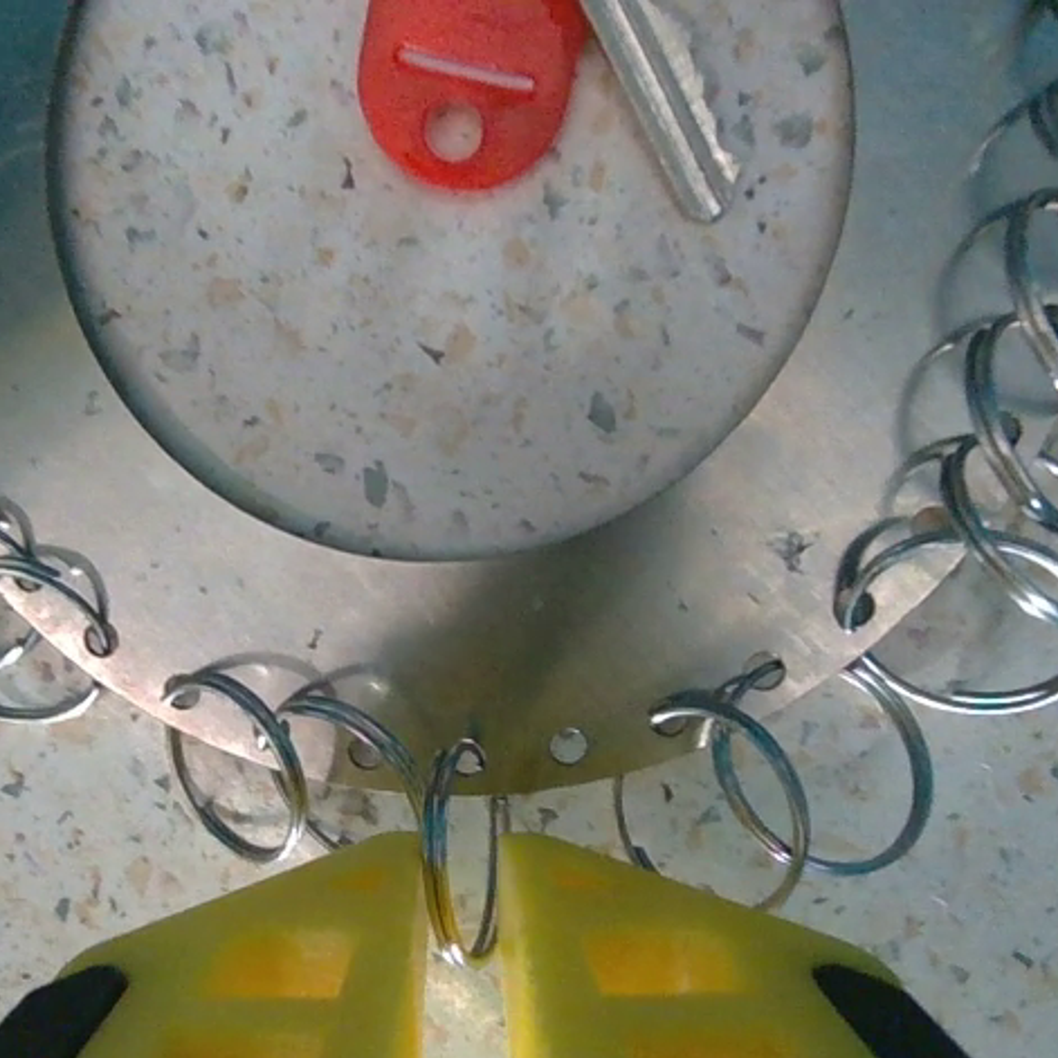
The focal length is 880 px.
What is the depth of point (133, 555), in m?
0.105
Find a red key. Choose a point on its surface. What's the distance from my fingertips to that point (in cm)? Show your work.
Where the fingertips would meet: at (461, 874), depth ≈ 9.3 cm
Red key: at (497, 57), depth ≈ 9.1 cm
Forward = object depth − fingertip depth = 9.1 − 9.3 = -0.2 cm
Right of the fingertips ≈ 0.4 cm
Down from the fingertips ≈ -8.6 cm
Total distance = √(forward² + right² + down²) = √((-0.2)² + 0.4² + (-8.6)²) = 8.6 cm
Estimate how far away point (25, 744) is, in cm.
11.0
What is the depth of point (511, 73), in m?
0.091
